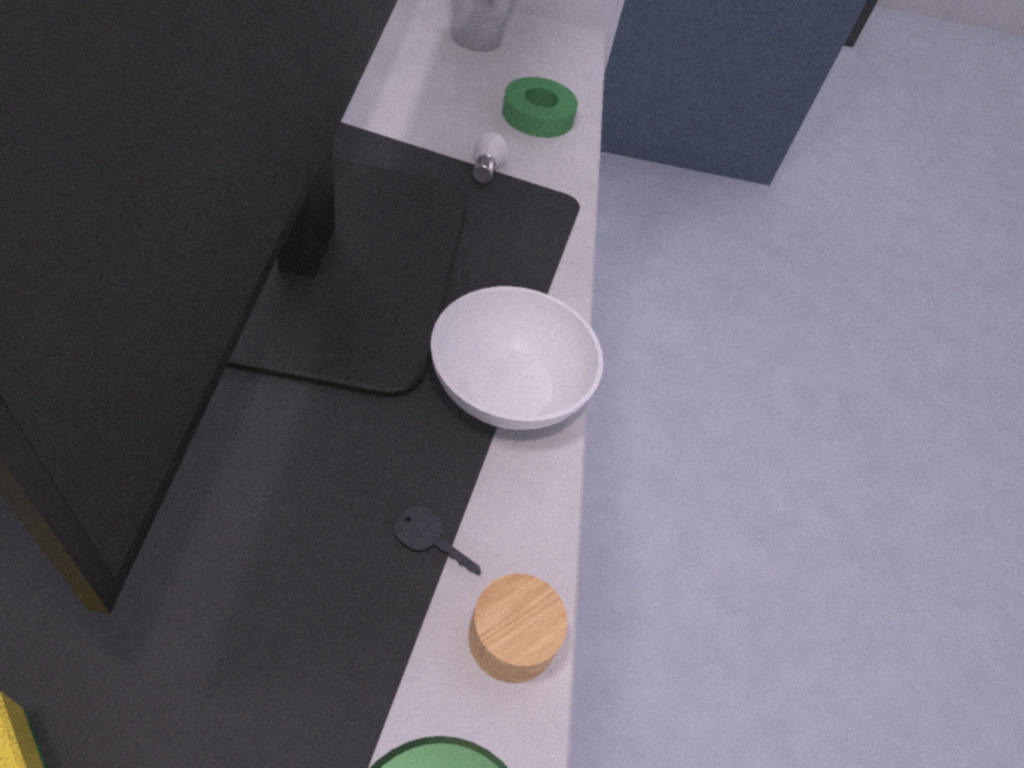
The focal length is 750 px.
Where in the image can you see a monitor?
(183, 246)

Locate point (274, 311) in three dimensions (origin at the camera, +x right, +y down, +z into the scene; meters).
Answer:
(-0.158, -0.048, 0.500)

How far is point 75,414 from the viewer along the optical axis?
219 millimetres

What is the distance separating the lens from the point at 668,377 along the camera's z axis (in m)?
1.433

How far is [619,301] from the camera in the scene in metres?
1.538

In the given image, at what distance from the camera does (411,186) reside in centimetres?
60.1

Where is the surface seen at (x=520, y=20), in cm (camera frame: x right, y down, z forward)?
(0.9, -39.4, 81.6)

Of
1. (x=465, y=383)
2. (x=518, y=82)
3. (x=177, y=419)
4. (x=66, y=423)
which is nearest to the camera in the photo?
(x=66, y=423)

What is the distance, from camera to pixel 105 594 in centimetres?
26.4

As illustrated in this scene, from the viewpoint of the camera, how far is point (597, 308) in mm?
1515

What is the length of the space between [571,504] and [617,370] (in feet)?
3.224

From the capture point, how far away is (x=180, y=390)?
29.5cm

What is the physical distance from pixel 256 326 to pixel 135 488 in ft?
0.766

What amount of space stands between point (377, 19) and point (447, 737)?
45.0 centimetres

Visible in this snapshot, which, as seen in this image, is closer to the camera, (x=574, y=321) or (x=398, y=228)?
(x=574, y=321)

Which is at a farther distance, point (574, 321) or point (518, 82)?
point (518, 82)

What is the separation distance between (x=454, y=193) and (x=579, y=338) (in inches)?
7.17

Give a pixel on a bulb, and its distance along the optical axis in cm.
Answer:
[489, 155], 62.1 cm

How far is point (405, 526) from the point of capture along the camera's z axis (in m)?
0.428
